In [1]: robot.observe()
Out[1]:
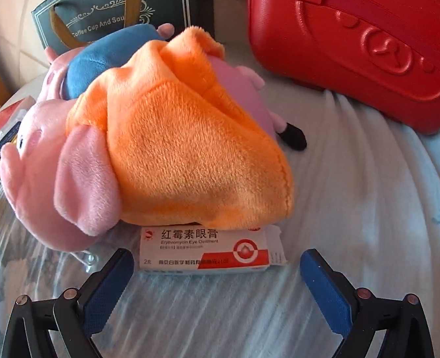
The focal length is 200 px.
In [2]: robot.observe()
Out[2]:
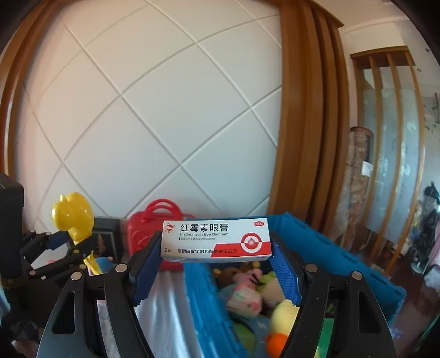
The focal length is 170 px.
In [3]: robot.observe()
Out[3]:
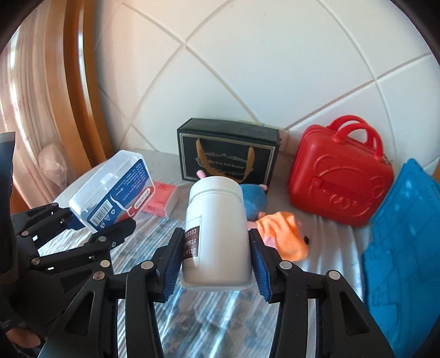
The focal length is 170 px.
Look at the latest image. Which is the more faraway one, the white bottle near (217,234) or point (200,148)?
Point (200,148)

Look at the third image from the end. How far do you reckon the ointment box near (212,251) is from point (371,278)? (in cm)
Approximately 10.7cm

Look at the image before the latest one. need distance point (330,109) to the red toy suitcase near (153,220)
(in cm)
Approximately 96.9cm

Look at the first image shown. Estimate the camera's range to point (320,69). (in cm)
Approximately 16.8cm

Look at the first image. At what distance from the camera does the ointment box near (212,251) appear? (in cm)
Approximately 9.9cm

